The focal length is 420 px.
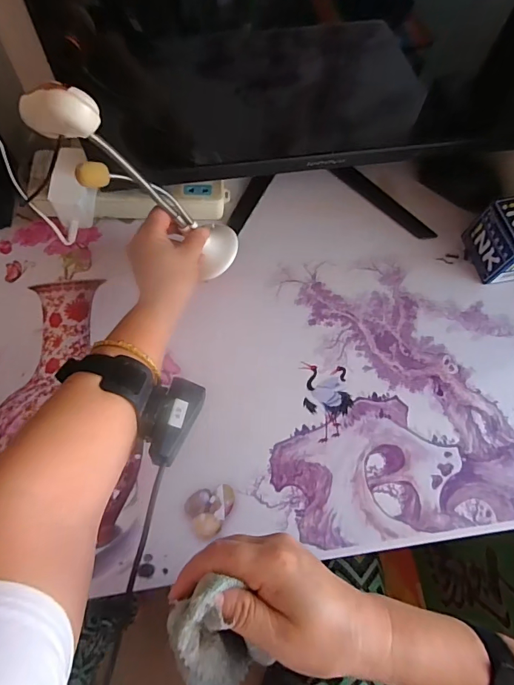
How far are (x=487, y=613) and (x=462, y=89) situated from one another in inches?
28.40

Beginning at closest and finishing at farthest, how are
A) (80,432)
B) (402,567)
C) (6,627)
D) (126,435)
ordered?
(6,627), (80,432), (126,435), (402,567)

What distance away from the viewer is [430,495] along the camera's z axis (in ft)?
1.413

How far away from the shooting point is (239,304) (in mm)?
488

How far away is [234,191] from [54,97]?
26.9cm

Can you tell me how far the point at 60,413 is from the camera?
287mm

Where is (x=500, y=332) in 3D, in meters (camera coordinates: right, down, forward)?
(0.280, -0.012, 0.497)

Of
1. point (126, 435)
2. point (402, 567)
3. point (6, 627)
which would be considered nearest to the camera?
point (6, 627)

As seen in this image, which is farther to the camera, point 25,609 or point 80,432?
point 80,432

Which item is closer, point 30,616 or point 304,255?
point 30,616

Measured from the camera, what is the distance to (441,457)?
0.445m

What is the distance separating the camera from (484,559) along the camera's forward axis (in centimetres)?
60.6

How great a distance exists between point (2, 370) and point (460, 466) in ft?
1.612

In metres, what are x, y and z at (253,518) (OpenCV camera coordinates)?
(-0.004, 0.170, 0.413)

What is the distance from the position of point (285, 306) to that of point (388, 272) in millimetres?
136

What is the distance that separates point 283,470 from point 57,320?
0.297 metres

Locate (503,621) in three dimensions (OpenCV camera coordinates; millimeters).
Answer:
(330, 375, 588)

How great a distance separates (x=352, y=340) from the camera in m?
0.484

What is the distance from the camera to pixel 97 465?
0.942 ft

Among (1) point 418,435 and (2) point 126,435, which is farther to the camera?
(1) point 418,435

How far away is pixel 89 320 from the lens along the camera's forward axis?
47.2 cm

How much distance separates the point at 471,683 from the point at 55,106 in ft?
1.525

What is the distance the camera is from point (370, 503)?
0.425 metres
